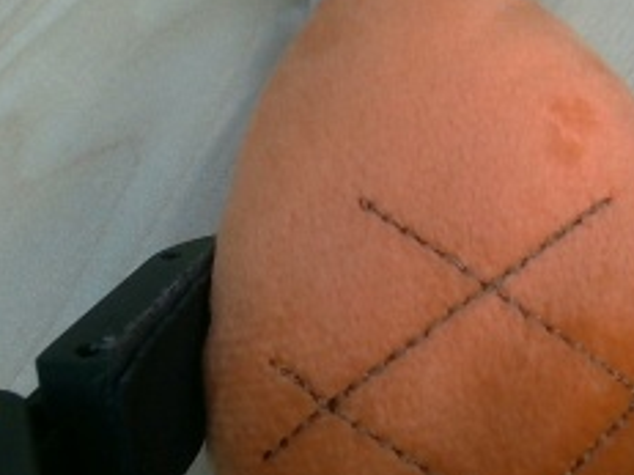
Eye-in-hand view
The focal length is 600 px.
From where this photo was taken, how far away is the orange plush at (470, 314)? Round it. 7 cm.
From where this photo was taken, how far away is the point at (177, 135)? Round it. 12 cm.
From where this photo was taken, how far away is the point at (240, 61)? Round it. 12 cm.
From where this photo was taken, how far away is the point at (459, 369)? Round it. 6 cm.
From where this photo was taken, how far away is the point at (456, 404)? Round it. 6 cm.
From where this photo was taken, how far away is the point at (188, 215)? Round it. 12 cm.
